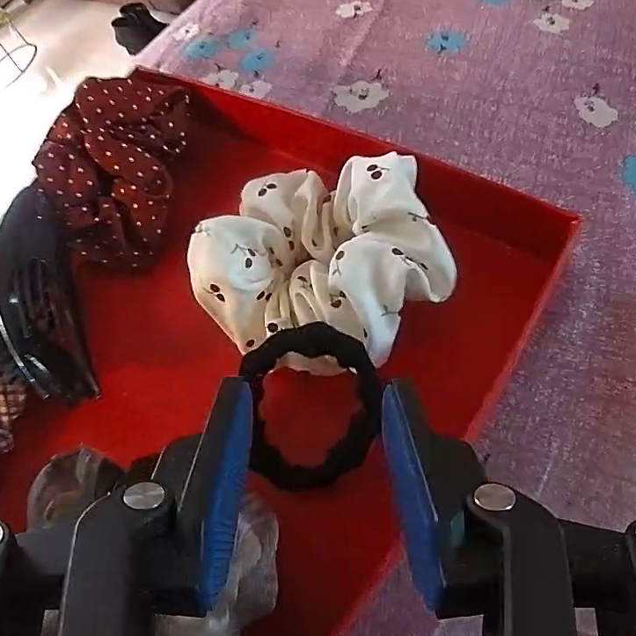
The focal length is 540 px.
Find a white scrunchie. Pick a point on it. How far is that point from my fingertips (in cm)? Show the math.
Where the fingertips would meet: at (318, 401), depth ≈ 12.9 cm
White scrunchie: at (305, 254), depth ≈ 20.0 cm
Ahead = object depth − fingertip depth = 20.0 − 12.9 = 7.1 cm
Right of the fingertips ≈ -0.4 cm
Down from the fingertips ≈ -3.6 cm
Distance = √(ahead² + right² + down²) = √(7.1² + (-0.4)² + (-3.6)²) = 8.0 cm
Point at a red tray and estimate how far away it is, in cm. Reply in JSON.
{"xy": [164, 358], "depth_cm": 21.5}
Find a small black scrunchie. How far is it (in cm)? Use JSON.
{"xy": [315, 338], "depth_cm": 16.6}
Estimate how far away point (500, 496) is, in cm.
7.5
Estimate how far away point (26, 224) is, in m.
0.23
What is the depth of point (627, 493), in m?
0.14
